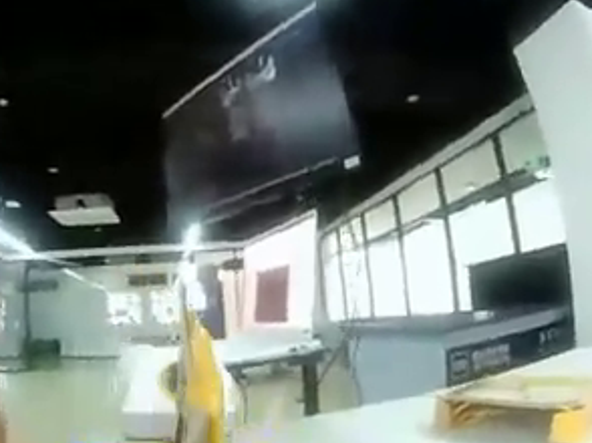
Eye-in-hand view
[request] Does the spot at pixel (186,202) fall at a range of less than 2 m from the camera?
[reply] Yes.
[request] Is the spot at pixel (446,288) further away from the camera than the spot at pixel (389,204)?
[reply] No.
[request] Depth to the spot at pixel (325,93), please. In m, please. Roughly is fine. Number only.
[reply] 0.8
